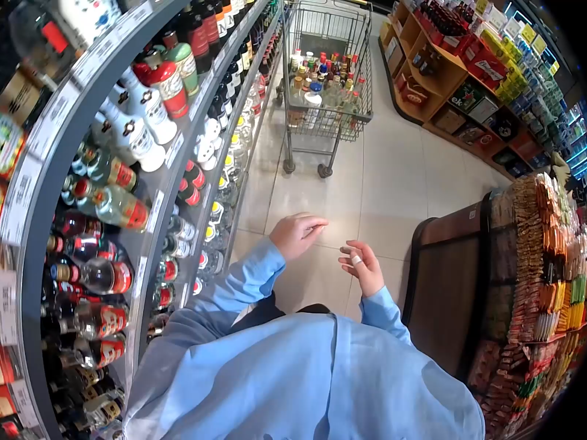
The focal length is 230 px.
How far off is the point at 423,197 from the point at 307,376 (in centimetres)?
164.3

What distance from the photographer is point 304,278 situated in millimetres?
1327

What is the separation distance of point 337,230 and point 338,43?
3.684ft

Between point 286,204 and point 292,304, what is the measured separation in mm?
608

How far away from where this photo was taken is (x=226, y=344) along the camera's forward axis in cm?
21.2

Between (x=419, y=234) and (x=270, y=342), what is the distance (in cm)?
147.4

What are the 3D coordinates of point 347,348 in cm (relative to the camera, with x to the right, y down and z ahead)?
(7.4, 16.2, 24.7)

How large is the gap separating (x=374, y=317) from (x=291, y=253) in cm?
21.2

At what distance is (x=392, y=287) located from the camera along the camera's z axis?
52.22 inches

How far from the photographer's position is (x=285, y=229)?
1.283 feet

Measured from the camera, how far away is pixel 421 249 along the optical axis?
49.98 inches

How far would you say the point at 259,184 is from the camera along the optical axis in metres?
1.40

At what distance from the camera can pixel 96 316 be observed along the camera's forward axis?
0.941ft

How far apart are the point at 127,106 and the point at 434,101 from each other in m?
1.99

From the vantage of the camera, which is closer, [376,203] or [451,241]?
[451,241]

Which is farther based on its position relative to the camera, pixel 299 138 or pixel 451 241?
pixel 299 138

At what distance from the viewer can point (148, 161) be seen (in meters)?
0.49

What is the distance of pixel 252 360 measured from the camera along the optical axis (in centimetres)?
20.2

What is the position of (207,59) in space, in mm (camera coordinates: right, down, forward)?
(-261, -530, 559)

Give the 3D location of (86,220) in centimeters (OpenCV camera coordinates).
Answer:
(-48.6, 0.3, 36.6)
